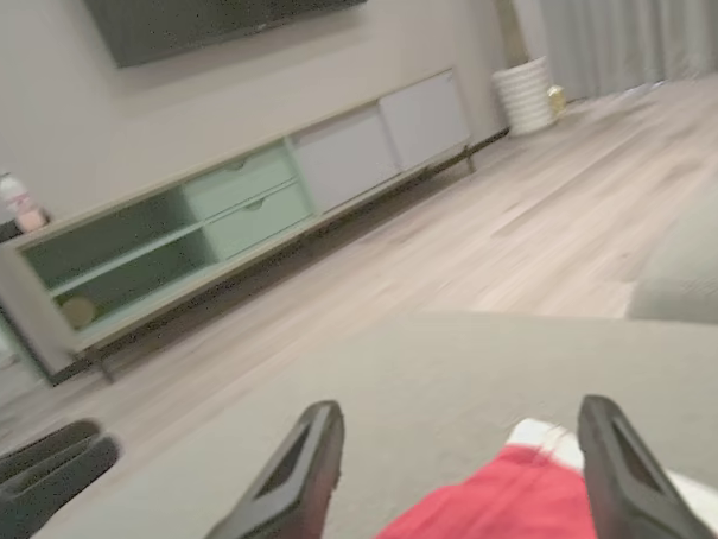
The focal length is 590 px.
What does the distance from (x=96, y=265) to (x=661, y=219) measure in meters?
1.893

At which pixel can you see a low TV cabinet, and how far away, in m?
[239, 217], 2.313 m

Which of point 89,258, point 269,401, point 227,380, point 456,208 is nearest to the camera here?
point 269,401

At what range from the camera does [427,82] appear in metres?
2.830

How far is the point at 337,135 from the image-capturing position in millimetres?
2562

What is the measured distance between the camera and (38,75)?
2.326 metres

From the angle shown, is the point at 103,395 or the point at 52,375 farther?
the point at 52,375

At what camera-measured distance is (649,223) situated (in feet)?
5.087

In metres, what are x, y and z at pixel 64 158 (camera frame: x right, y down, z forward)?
(-1.038, -0.380, 2.359)

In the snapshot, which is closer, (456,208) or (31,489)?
(31,489)

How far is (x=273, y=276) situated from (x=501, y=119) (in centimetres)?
188.1

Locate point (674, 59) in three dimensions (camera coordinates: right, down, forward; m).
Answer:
(1.884, -1.264, 3.484)

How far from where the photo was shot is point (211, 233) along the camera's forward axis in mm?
2255

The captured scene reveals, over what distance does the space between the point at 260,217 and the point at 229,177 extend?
0.178 m

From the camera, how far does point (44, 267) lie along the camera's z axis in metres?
2.184

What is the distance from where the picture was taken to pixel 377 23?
10.321ft

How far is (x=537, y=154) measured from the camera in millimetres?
2940

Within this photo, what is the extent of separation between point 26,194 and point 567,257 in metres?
1.753
